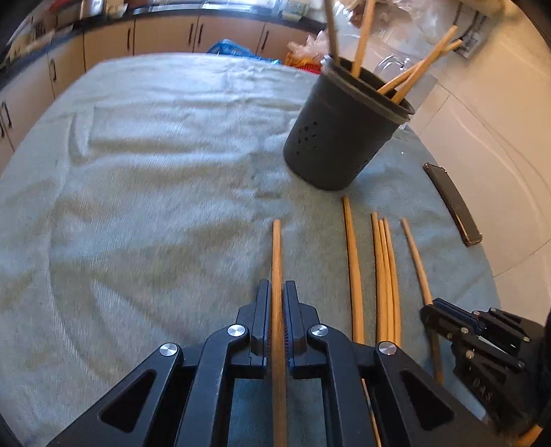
Operator: Can you tell how far the black perforated holder at 340,132 is from the camera in metres?
Robot: around 0.142m
Operator: Please report the distance between the lens and the wooden chopstick at 277,250. In metres, please.
Robot: around 0.142m
Operator: Is the camera more than 0.086m away from the grey cloth at 142,179? Yes or no?
Robot: yes
Operator: quick check: the surface at 416,319 or the surface at 201,131 closer to cam?
Robot: the surface at 416,319
Operator: Kindly provide the distance between the grey cloth at 142,179 and the wooden chopstick at 277,250. In metres, please.
Robot: around 0.113m
